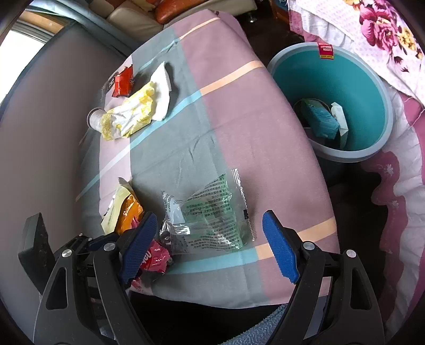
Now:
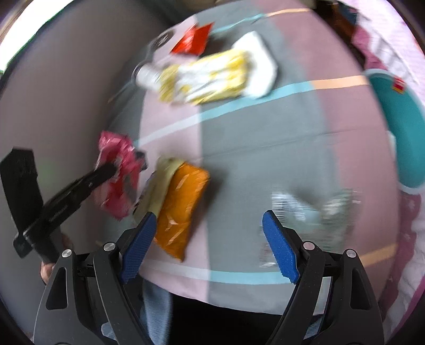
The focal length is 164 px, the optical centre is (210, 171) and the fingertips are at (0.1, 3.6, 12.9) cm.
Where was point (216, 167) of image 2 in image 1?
[140, 183]
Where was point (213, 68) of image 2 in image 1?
[133, 105]
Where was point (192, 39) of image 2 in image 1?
[121, 83]
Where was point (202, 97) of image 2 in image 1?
[129, 130]
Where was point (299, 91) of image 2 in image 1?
[190, 102]
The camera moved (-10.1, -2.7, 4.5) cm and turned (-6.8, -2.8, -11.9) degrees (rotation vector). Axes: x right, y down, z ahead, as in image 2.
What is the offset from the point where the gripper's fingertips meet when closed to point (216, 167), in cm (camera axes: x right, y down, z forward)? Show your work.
Match in image 1: (140, 183)
Lens distortion: too large to triangulate
Estimated depth ≈ 19.3 cm
Right of the camera = (x - centre x) × depth / focal length = (216 - 210) × 19.3 / 164 = 0.7 cm
Down from the camera = (y - centre y) × depth / focal length = (167 - 171) × 19.3 / 164 = -0.5 cm
From the fingertips = (right, down, depth) - fingertips = (0.7, -0.5, 19.3) - (0.1, 3.6, 12.9) = (0.6, -4.1, 6.4) cm
Is that point where the fingertips would close? no
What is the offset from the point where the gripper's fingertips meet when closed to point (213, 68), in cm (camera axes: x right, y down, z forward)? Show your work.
Match in image 1: (133, 105)
Lens distortion: too large to triangulate
Estimated depth ≈ 19.7 cm
Right of the camera ≈ 0.5 cm
Down from the camera ≈ -14.4 cm
From the fingertips = (right, down, depth) - fingertips = (0.5, -14.4, 19.7) - (0.1, 3.6, 12.9) = (0.4, -18.0, 6.8) cm
Is that point where the fingertips would close? no
